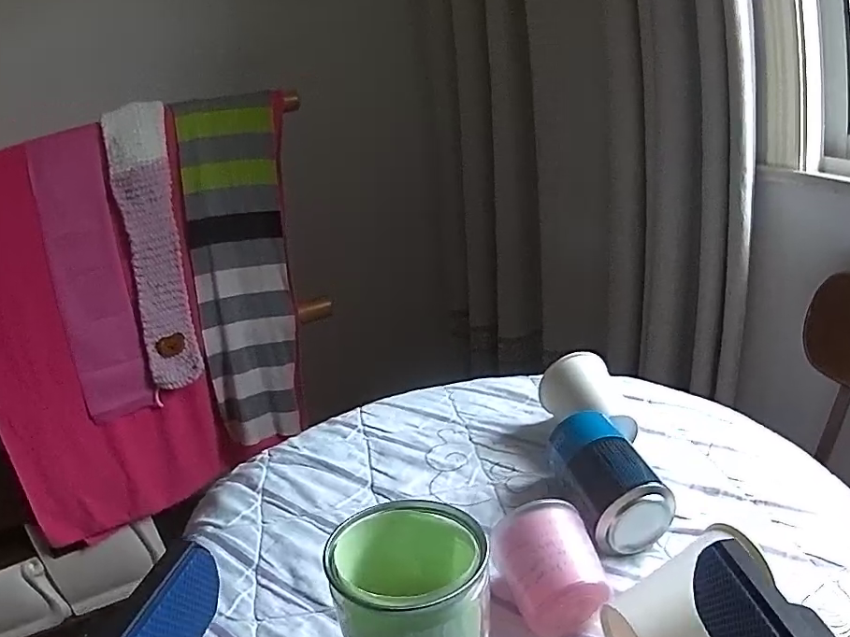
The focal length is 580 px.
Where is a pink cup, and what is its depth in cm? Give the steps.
Location: (545, 554)
Edge pixels: (510, 588), (594, 546)
Apparent size = √((594 - 510)² + (588 - 546)²) = 94 px
Actual size ≈ 5.6 cm
Distance from the camera = focal length × actual size / apparent size = 580 × 5.6 / 94 = 34.6 cm
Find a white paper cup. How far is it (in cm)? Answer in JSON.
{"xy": [576, 385], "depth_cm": 50.4}
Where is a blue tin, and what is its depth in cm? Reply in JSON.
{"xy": [617, 495], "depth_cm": 36.7}
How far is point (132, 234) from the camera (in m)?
0.94
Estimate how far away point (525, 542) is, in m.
0.34
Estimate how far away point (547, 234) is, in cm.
121.8
